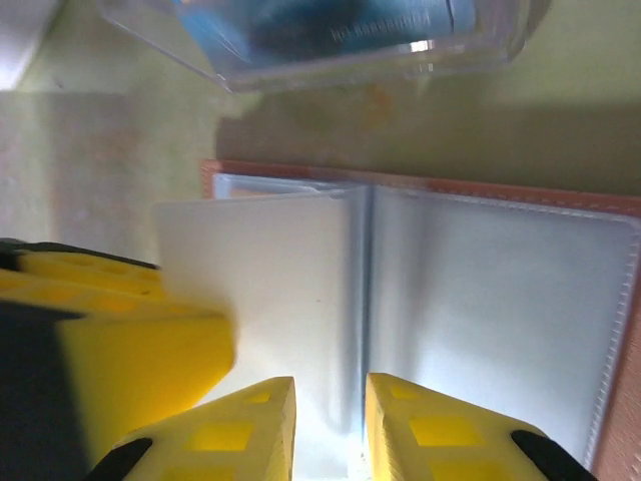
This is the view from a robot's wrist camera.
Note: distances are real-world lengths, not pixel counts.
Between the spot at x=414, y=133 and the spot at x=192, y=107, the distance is 10.5 centimetres.
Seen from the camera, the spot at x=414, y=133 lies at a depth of 10.7 centimetres.
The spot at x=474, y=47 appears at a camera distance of 9.3 centimetres.
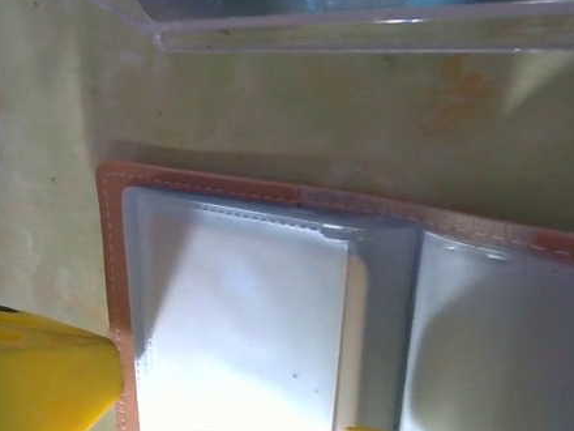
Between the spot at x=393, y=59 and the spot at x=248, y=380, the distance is 6.9 centimetres.
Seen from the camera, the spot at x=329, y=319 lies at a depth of 9.0 centimetres.
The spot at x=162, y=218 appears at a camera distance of 11.0 centimetres.
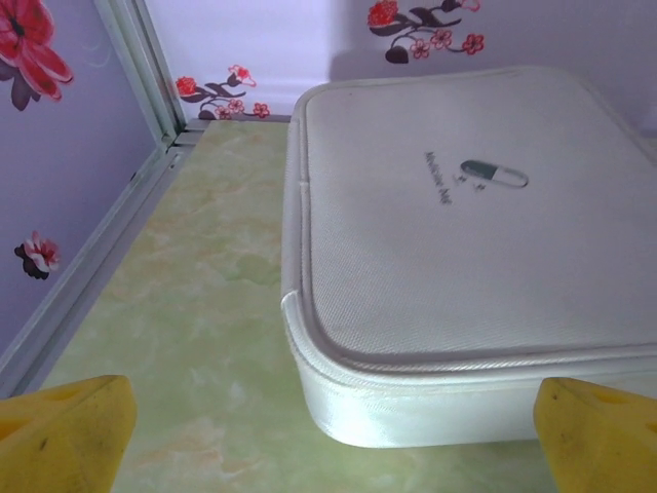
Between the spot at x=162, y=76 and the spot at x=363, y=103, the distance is 29.1 centimetres.
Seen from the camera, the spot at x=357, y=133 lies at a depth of 27.6 centimetres.
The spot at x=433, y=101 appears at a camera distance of 29.5 centimetres.
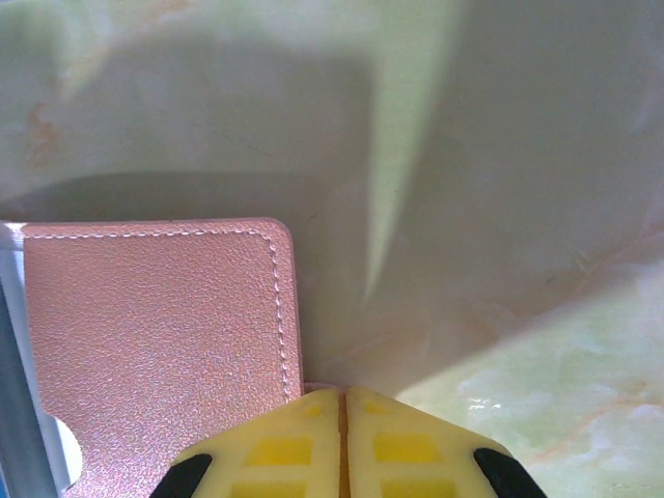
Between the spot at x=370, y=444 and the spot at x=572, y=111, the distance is 6.9 centimetres.
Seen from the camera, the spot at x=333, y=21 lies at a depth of 7.6 centimetres.
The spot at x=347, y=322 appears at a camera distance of 9.1 centimetres.
